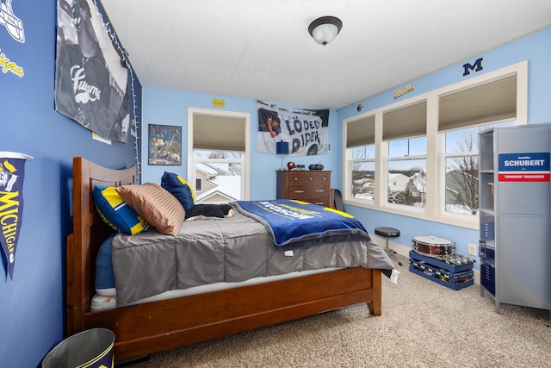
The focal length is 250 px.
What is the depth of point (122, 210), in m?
1.48
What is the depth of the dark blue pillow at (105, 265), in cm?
138.1
